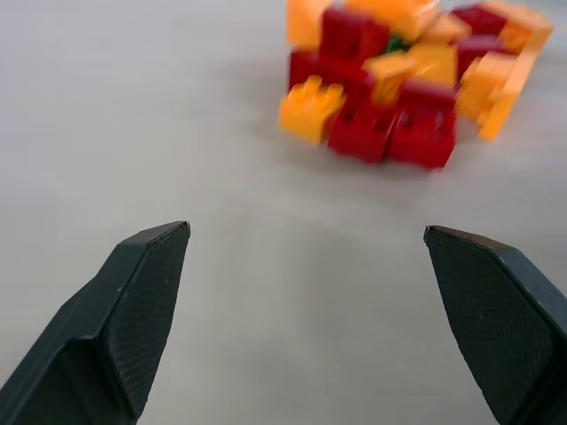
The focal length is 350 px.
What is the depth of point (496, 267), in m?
0.07
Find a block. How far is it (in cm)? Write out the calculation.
Pixel: (307, 110)
Opposite edges: (286, 96), (332, 117)
Size in the image = sqrt((332 - 286)^2 + (117 - 96)^2) = 51 px
Actual size ≈ 2.9 cm
Depth = focal length * actual size / size in the image = 350 * 2.9 / 51 = 19.9 cm
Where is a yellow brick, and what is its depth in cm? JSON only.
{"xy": [391, 68], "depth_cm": 19.0}
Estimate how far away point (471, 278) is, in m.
0.08
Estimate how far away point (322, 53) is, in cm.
20.8
